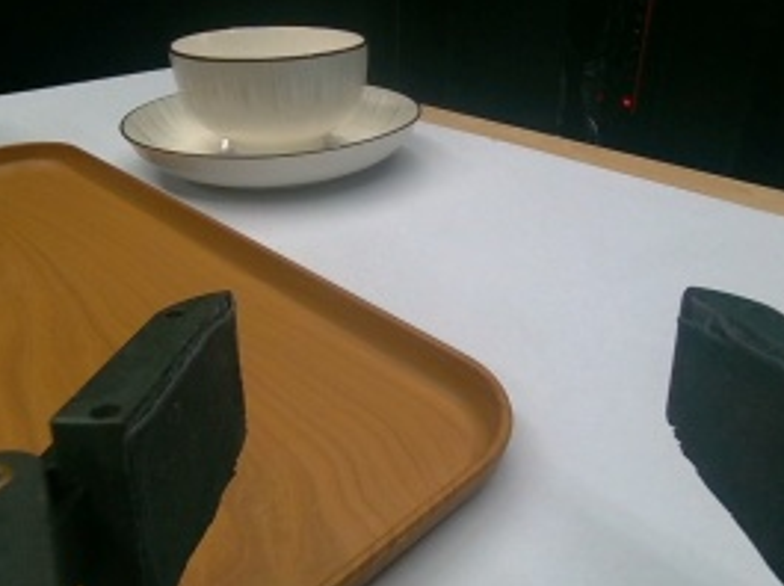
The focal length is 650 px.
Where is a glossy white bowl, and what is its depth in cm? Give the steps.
Location: (270, 78)
Endpoints: (178, 90), (359, 90)
Apparent span = 359 − 178 = 181 px
Real span ≈ 10.0 cm
Depth = focal length × real span / apparent span = 650 × 10.0 / 181 = 35.9 cm
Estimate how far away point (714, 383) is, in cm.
8.8
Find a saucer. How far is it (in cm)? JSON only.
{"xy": [347, 155], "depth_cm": 34.0}
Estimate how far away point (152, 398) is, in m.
0.069
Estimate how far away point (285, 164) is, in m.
0.326
